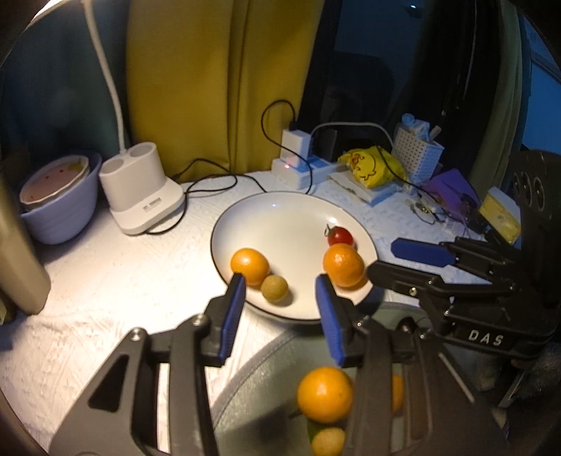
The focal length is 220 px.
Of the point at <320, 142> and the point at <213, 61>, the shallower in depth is the point at <213, 61>.
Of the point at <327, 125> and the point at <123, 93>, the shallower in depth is the point at <123, 93>.
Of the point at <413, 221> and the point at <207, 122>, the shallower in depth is the point at <207, 122>.
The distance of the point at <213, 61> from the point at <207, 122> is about 9.4 centimetres.
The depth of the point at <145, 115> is 22.4 centimetres.
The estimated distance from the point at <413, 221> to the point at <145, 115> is 45.9 centimetres.
